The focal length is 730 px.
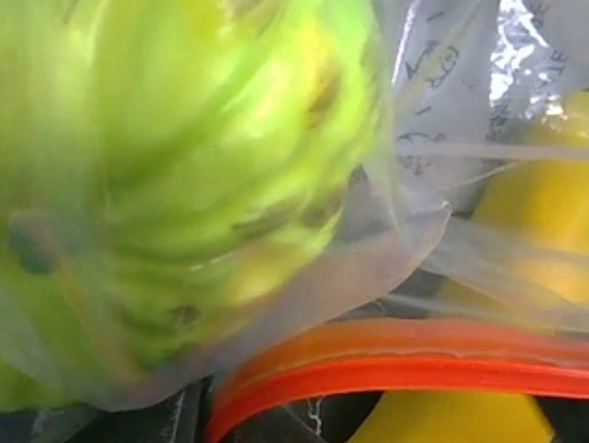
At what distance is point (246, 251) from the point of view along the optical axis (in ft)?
0.346

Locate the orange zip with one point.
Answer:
(504, 362)

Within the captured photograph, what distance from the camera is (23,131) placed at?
9.4 centimetres

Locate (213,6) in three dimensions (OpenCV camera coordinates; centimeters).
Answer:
(-1.1, -2.9, 9.7)

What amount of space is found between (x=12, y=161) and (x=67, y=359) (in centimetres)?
3.1

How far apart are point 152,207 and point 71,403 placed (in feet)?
0.113

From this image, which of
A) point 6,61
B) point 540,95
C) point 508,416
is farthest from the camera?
point 540,95

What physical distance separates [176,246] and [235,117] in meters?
0.020

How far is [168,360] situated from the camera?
4.27 inches

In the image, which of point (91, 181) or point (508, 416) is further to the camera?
point (508, 416)

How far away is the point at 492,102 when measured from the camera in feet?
0.546

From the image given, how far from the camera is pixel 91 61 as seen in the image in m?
0.094

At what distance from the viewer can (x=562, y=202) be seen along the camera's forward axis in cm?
17.0

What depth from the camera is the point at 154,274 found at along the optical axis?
0.102 metres

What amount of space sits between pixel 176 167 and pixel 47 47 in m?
0.023

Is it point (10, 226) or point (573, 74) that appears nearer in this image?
point (10, 226)

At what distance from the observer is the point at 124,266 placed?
101mm

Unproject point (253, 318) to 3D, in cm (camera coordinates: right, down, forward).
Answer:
(-0.6, 1.5, 11.1)
